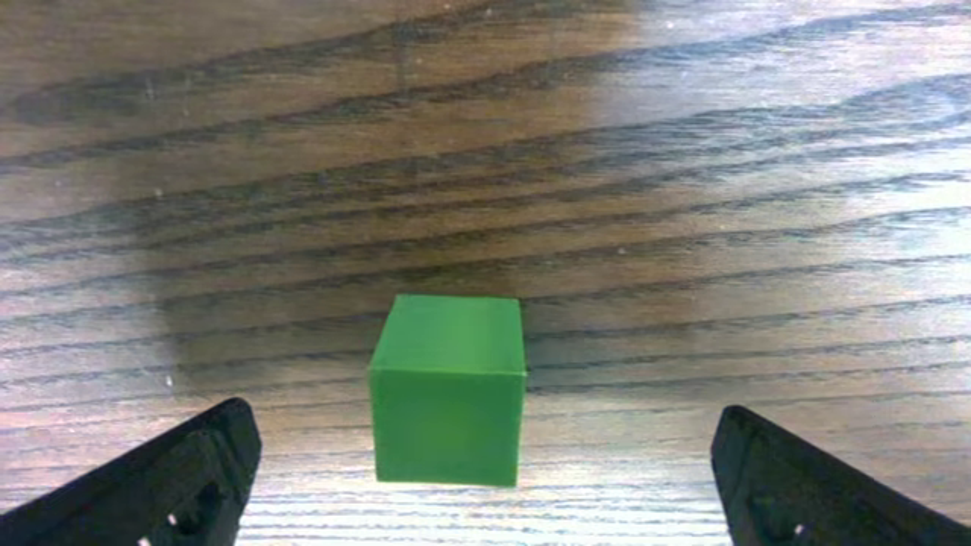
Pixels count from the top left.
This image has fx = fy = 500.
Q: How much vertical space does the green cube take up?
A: 3cm
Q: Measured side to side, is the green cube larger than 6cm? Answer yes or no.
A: no
